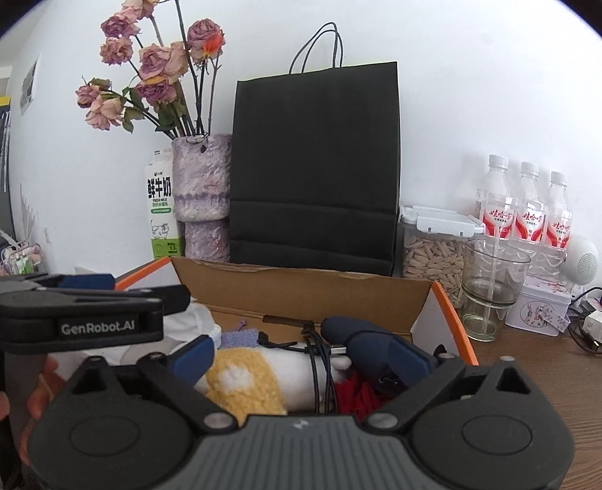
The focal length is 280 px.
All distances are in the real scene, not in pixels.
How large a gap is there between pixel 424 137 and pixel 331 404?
418 millimetres

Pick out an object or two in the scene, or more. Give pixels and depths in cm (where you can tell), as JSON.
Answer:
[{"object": "black cable", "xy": [325, 362]}, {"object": "tin", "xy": [538, 309], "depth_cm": 27.8}, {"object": "glass", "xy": [493, 286]}, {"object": "seed jar", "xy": [433, 256], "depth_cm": 34.2}, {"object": "navy case", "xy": [361, 331], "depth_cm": 22.1}]

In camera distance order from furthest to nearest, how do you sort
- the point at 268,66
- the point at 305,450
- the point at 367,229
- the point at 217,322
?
the point at 268,66 > the point at 367,229 > the point at 217,322 > the point at 305,450

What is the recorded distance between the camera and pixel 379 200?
1.114 feet

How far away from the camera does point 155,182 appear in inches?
19.20

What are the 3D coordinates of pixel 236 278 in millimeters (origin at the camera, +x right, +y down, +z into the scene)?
(-79, 8, 333)

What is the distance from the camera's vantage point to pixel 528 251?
1.097 ft

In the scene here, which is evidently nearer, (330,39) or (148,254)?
(330,39)

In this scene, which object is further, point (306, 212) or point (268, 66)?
point (268, 66)

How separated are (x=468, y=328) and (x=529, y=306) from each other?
107mm

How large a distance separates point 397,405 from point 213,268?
0.309 meters

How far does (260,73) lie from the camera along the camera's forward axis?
43.6 centimetres

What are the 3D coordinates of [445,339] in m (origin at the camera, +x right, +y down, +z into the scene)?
(0.119, 0.056, 0.207)

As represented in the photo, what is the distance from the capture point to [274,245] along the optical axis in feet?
1.388

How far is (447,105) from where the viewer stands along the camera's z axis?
1.159 feet

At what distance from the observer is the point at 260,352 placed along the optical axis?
19.6cm

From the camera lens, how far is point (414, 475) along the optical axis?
3.8 cm

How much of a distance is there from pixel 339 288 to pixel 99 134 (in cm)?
90.8
